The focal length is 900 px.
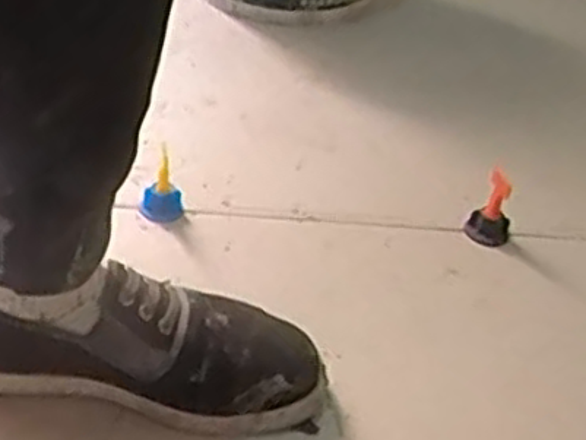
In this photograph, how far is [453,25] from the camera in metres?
1.147

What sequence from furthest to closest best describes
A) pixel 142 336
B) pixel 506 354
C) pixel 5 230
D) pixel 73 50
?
pixel 506 354, pixel 142 336, pixel 5 230, pixel 73 50

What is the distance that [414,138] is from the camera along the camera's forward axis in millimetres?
816

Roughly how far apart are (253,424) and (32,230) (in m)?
0.185

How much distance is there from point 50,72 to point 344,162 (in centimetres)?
43.5

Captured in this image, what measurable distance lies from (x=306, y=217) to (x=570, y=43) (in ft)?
1.460

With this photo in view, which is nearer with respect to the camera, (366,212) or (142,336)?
(142,336)

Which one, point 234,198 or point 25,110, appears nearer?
point 25,110

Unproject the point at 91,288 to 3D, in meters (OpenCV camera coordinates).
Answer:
(-0.114, 0.039, 0.503)

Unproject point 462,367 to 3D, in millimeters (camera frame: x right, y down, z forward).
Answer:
(108, 95, 612)

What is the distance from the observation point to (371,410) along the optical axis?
570 mm

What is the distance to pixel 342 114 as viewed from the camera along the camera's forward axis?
82.9 centimetres

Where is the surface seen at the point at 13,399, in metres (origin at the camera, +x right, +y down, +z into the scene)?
(-0.169, 0.110, 0.537)

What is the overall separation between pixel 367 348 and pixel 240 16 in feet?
1.598

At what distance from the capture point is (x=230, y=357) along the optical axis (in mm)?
528

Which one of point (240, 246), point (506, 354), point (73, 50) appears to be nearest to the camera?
point (73, 50)

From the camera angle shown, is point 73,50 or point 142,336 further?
point 142,336

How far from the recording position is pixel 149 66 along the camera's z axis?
0.414 meters

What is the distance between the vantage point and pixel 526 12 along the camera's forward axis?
103.3 centimetres

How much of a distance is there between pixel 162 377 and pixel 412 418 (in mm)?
158

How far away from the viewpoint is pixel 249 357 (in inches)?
20.96

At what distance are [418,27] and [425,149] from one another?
451 mm

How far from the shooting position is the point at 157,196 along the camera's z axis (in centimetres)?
69.1
